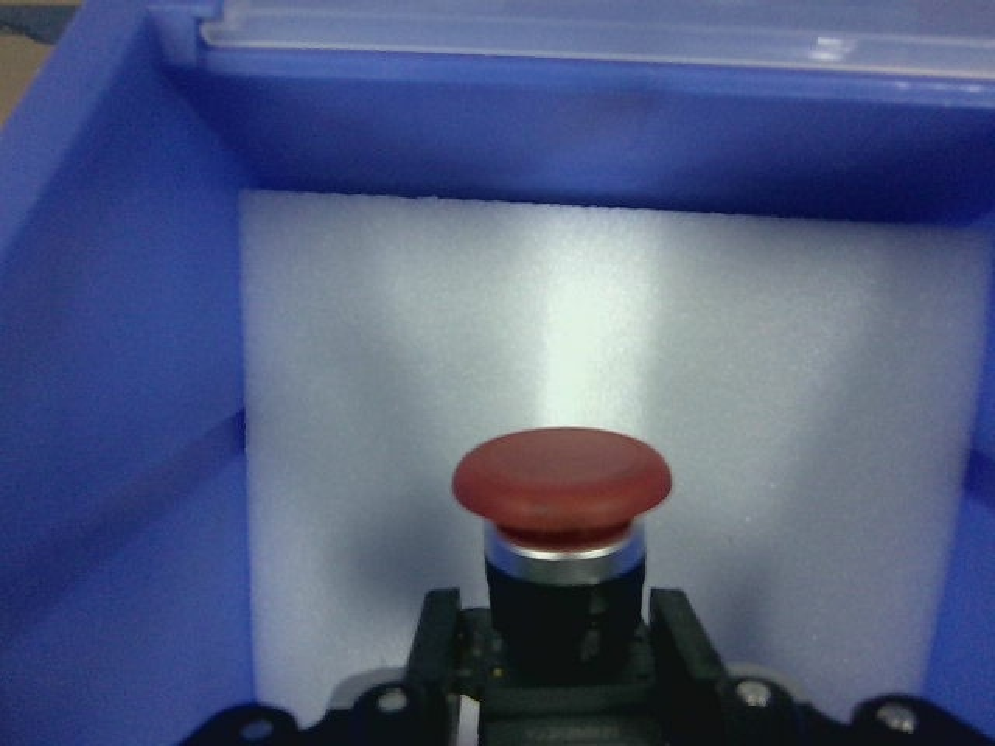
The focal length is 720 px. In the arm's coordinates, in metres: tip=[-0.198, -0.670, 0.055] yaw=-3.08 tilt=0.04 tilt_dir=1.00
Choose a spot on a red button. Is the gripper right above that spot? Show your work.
Red button: at (562, 474)
Spot straight below the gripper: (554, 635)
Gap right in the picture ≈ 0.002 m
Gap up in the picture ≈ 0.041 m
Picture right, in the arm's axes = (cos(yaw), sin(yaw)) = (cos(-3.08), sin(-3.08)) = (-0.998, -0.062)
Picture up, in the arm's axes = (-sin(yaw), cos(yaw)) = (0.062, -0.998)
Move = gap right * picture right + gap up * picture up = 0.002 * (-0.998, -0.062) + 0.041 * (0.062, -0.998) = (0.001, -0.041) m
Target = tip + move = (-0.198, -0.670) + (0.001, -0.041) = (-0.197, -0.711) m
Distance to move = sqrt(0.001^2 + (-0.041)^2) = 0.041 m
Lined up (within 0.02 m)? 0.041 >= 0.02, so no
